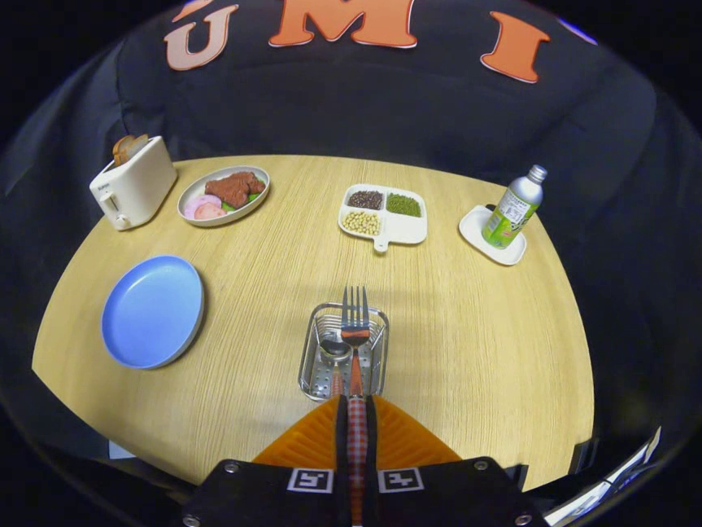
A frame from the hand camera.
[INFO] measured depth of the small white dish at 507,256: 0.411 m.
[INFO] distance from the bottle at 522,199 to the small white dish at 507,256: 0.125 m.
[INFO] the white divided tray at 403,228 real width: 0.150 m.
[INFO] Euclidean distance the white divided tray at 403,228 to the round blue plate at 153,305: 0.424 m.
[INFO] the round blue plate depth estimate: 0.318 m.
